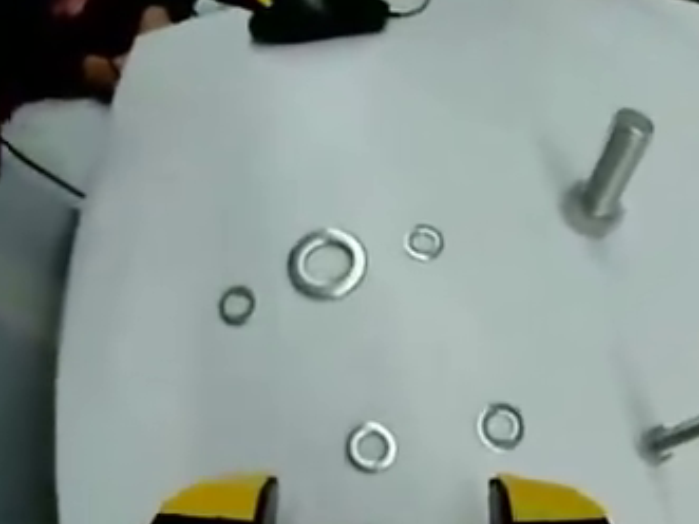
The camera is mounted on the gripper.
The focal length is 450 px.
> Check which of point (34, 326) and point (93, 210) is farther from the camera.
Point (93, 210).
> Estimate how far from the lens point (309, 98) is. Report lengths in centimeters.
Roughly 27.6 centimeters.
> Say which is more distant from the camera: point (74, 17) or point (214, 510).
Point (74, 17).
> i need the depth for point (127, 64)
Report lengths in centimeters.
Roughly 33.9 centimeters.
> What depth would a depth sensor at the camera report for point (20, 375) in centimeters?
Roughly 18.7 centimeters.
> I want to know how far point (127, 64) is from point (74, 17). Report lengths in centimeters.
Roughly 15.0 centimeters.
